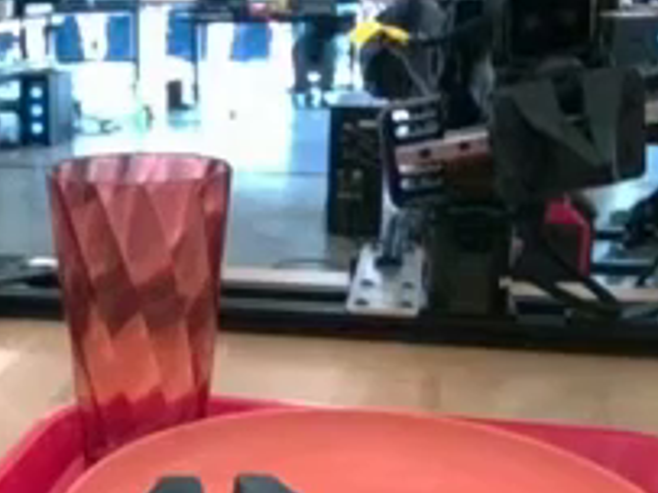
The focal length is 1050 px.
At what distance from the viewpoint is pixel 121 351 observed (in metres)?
0.503

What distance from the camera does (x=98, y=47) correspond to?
192.21 inches

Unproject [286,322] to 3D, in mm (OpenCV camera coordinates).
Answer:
(-32, 55, 762)

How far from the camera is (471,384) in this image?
679 mm

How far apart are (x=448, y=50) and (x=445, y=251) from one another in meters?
0.148

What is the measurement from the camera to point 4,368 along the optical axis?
0.656 m

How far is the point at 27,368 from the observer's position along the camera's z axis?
0.657 metres

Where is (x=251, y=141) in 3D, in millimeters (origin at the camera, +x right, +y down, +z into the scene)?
(-354, -452, 4649)

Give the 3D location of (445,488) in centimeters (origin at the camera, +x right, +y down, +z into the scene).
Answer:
(5.2, 11.1, 49.0)

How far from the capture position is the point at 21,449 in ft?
1.644

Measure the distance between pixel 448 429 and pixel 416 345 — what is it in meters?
0.236

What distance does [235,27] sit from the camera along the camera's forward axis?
4.798 meters

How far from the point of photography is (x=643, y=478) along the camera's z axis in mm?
516

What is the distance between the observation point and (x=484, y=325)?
0.745m
